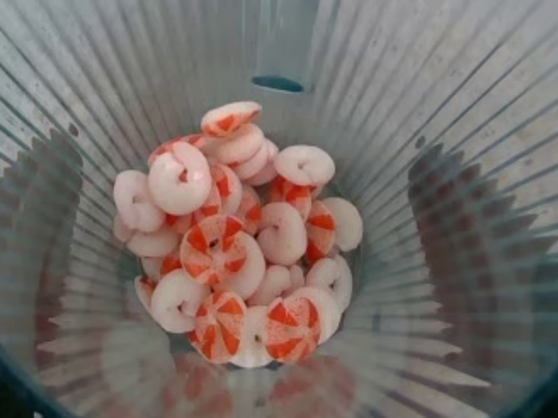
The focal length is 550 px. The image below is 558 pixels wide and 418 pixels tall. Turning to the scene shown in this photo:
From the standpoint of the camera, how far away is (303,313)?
12.9 cm

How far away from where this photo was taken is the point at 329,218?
0.14m

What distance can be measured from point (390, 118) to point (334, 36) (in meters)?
0.02

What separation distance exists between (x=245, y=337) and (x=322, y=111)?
57mm

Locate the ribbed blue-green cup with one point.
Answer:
[51, 65]

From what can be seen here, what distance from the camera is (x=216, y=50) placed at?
128mm

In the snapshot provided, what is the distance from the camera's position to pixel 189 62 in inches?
5.01

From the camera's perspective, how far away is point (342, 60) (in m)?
0.13

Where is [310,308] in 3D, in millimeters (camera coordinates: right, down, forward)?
(7, 23, 129)

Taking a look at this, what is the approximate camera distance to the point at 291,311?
0.421ft

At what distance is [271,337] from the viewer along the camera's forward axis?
0.414ft

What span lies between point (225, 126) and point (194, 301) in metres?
0.04

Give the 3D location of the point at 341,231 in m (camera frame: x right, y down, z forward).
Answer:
(0.014, 0.005, 0.137)

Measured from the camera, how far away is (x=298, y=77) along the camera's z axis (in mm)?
134
